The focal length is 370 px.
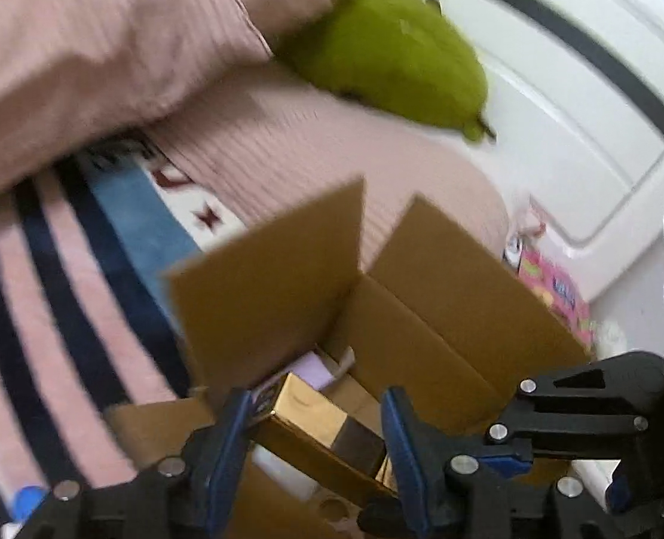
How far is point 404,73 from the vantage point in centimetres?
45.0

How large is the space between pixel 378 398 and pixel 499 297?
14.8cm

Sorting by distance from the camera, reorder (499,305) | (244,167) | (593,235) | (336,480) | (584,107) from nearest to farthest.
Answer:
(336,480) < (499,305) < (244,167) < (584,107) < (593,235)

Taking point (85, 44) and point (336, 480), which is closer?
point (336, 480)

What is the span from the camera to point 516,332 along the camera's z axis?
197mm

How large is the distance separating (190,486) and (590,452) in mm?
128

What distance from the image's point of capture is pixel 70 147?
291mm

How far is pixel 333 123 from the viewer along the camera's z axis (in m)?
0.46

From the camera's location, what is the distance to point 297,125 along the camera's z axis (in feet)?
1.39

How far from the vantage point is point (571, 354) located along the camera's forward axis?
18.0 centimetres

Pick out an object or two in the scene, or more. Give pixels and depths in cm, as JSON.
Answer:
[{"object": "folded pink quilt", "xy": [50, 59], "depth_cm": 21.8}]

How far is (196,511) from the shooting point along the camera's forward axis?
6.2cm

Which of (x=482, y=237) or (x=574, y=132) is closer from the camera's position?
(x=482, y=237)

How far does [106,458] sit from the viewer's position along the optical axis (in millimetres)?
196

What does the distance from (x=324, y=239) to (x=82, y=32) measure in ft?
1.05

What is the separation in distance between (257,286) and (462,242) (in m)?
0.12

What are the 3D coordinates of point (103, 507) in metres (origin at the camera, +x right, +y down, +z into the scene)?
(-0.054, 0.055, 0.061)

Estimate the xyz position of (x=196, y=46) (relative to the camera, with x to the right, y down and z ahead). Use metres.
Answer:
(-0.130, -0.226, 0.298)
